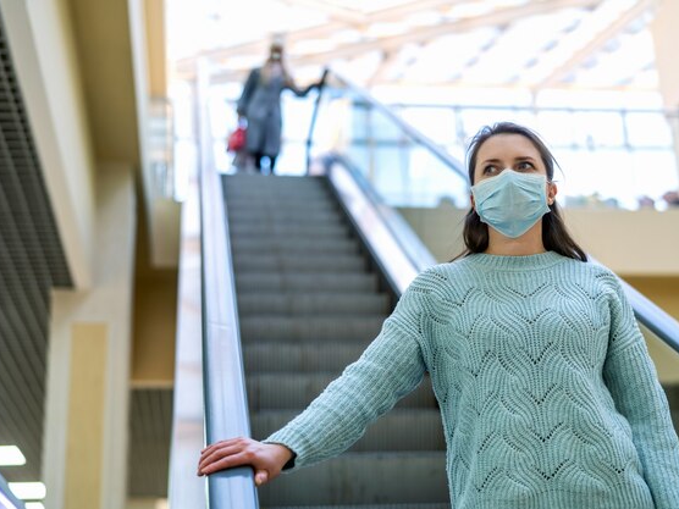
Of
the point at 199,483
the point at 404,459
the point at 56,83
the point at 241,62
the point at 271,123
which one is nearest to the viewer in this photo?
the point at 199,483

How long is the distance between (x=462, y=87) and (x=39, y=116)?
1718cm

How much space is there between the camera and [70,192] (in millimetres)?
7336

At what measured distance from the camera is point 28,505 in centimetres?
247

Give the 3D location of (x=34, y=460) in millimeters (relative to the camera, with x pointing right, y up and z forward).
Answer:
(-4366, -2958, 14418)

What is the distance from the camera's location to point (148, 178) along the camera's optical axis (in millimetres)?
9996

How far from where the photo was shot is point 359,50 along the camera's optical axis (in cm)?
1956

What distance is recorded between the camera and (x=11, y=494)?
2077 millimetres

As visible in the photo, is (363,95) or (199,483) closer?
(199,483)

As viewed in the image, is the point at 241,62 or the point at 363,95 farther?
the point at 241,62

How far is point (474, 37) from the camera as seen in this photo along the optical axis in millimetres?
20349

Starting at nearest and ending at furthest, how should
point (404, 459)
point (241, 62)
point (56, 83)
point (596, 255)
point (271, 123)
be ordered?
point (404, 459) → point (56, 83) → point (596, 255) → point (271, 123) → point (241, 62)

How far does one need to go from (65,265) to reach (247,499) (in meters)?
6.90

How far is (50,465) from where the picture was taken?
330 inches

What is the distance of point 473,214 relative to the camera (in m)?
2.38

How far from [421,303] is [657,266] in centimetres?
636

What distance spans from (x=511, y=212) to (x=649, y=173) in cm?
689

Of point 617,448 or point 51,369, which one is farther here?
point 51,369

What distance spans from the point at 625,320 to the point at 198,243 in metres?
4.81

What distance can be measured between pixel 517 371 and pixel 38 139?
5.06 meters

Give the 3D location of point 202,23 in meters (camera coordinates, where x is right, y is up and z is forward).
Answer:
(-2.67, 4.48, 19.51)

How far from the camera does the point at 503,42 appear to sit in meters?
20.6

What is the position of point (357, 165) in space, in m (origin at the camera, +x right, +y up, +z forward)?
(0.15, 0.78, 8.73)
